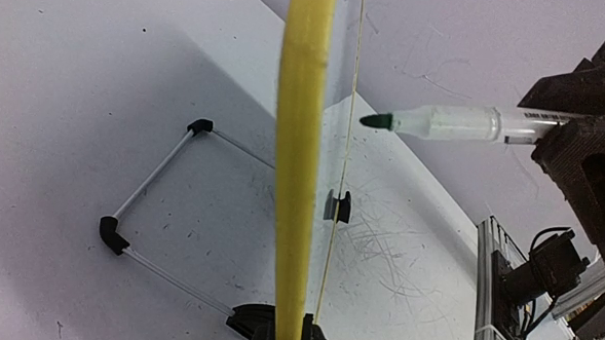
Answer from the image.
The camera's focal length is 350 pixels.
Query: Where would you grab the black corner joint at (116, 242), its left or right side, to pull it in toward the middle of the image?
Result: Right
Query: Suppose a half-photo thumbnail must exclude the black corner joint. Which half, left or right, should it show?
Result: Right
